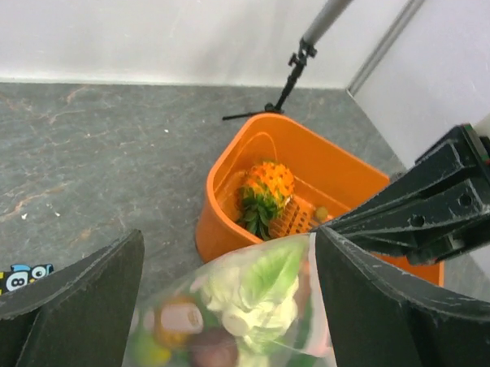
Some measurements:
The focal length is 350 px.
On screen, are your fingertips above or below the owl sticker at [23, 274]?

Above.

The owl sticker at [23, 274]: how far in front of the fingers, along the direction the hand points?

About 13.6 centimeters.

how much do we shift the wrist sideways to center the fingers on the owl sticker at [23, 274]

Left: 28.6 centimeters.

